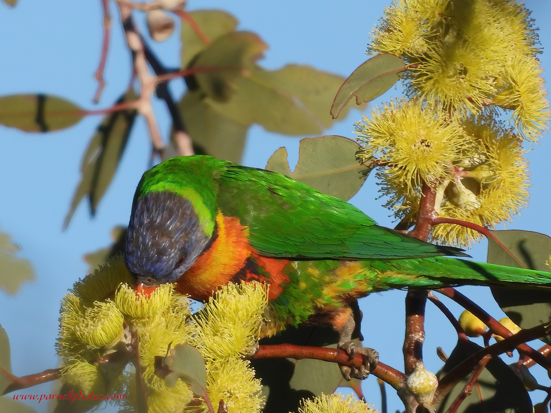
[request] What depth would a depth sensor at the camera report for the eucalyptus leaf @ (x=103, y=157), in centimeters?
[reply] 51.8
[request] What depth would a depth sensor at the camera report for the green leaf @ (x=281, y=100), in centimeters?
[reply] 49.6
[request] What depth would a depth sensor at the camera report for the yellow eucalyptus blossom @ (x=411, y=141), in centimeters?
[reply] 39.6
